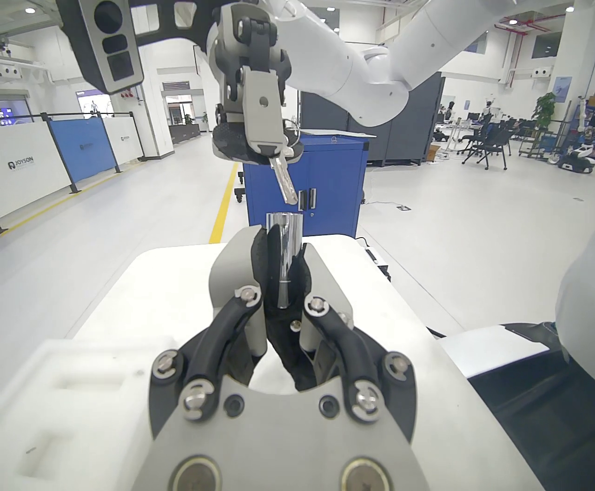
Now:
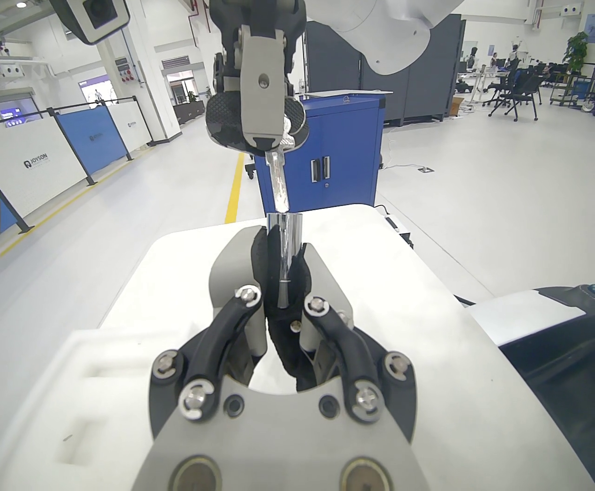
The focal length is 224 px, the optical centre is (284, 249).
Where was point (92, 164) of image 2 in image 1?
[78, 172]
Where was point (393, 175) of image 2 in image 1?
[373, 210]
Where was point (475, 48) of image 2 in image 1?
[452, 102]
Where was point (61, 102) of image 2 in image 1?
[55, 108]
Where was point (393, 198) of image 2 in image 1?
[373, 231]
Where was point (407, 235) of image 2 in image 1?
[385, 267]
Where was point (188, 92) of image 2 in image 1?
[184, 114]
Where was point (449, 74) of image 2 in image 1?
[428, 124]
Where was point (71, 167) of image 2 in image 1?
[56, 173]
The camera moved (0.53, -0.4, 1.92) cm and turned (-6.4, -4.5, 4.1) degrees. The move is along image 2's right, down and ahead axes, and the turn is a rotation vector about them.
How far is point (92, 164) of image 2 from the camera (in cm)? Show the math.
In image 1: (78, 172)
Lens distortion: too large to triangulate
Estimated depth ~ 367.4 cm
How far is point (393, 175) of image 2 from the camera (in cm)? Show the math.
In image 1: (373, 210)
Lens distortion: small
With the camera's turn undone = (373, 210) rotated by (6.4, 4.5, -4.1) degrees = (393, 174)
Parallax in y = 174 - 175 = -1 px, too small to triangulate
Estimated depth ~ 239.0 cm
